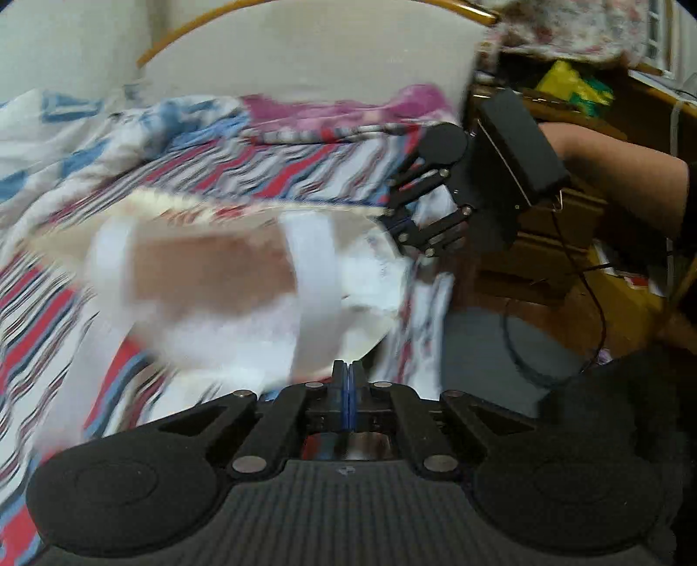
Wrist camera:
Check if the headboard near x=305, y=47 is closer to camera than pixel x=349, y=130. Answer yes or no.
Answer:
no
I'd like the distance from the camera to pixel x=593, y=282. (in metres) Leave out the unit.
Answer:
0.794
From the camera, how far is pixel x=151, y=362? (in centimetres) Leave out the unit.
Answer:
20.8
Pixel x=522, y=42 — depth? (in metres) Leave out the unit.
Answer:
0.565
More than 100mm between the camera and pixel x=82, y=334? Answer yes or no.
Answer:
yes
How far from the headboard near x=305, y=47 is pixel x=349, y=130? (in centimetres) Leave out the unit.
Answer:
49.5
